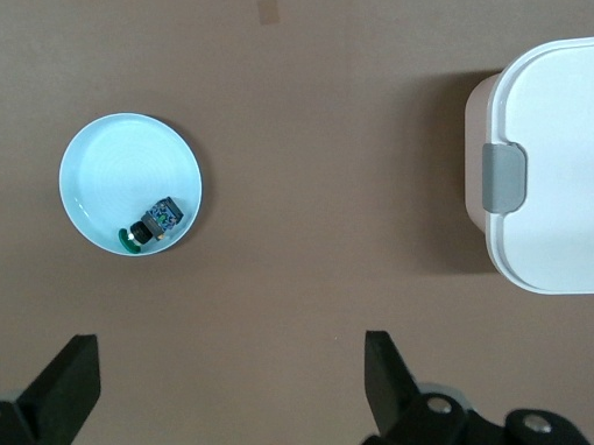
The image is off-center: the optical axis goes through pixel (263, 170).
so where's the green-capped switch relative to the camera? x, y, z please, in cm, axes x forward, y left, z up.
[56.5, 13.7, -6.9]

